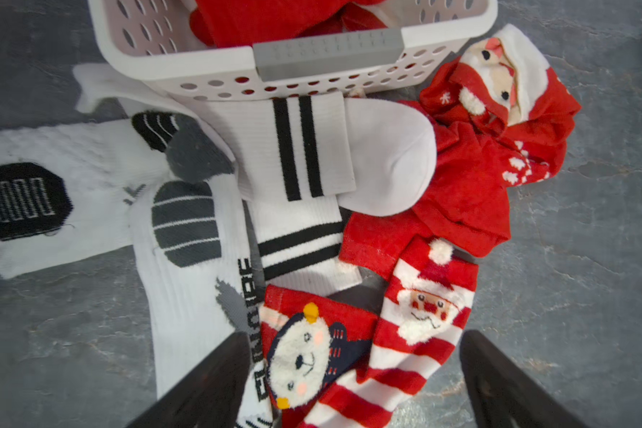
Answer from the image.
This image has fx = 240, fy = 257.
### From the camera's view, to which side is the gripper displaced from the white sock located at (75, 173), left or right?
Right.

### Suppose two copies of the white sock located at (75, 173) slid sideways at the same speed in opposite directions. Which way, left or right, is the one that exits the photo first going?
Left.

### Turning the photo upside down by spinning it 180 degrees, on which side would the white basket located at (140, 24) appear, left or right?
Right.

